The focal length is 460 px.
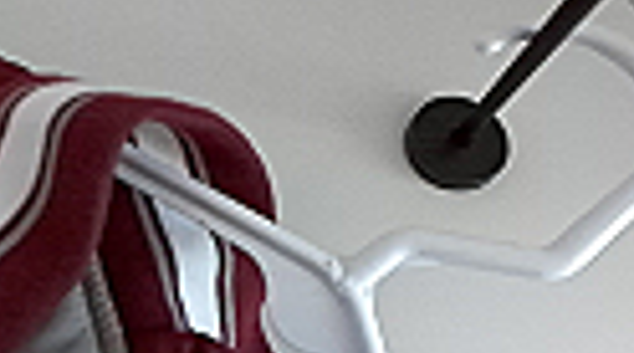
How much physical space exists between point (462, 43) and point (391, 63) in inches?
1.58

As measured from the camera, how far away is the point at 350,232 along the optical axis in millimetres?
203

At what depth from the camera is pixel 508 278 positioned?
21.0cm

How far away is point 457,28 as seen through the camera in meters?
0.250

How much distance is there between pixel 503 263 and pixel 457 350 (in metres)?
0.044

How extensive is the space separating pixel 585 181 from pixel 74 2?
0.260m

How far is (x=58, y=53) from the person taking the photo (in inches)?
8.11

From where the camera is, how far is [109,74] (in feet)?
0.681

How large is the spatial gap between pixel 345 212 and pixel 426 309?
54 millimetres

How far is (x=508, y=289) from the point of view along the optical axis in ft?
0.683

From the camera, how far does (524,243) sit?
21.7 centimetres

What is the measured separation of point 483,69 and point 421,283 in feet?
0.380

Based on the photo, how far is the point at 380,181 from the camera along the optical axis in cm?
21.5

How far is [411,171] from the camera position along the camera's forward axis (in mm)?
220

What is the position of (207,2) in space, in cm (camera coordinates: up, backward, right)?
(8.6, -23.0, -5.5)

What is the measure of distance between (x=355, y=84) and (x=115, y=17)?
0.120 m

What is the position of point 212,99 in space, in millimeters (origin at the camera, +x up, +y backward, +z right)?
(36, -213, -49)

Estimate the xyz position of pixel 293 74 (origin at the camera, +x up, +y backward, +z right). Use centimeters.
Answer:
(4.9, -22.7, -1.2)
